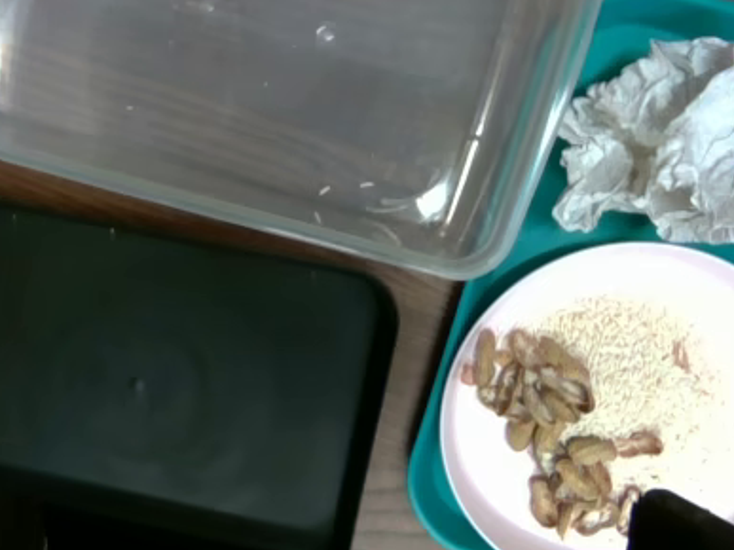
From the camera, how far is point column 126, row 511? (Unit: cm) 34.7 centimeters.
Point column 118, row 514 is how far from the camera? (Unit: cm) 34.7 centimeters.
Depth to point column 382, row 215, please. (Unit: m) 0.321 meters.
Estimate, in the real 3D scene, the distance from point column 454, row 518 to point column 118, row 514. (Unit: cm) 19.4 centimeters.
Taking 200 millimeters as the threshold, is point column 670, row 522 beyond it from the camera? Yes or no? No.
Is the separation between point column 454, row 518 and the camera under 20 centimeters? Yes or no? No.
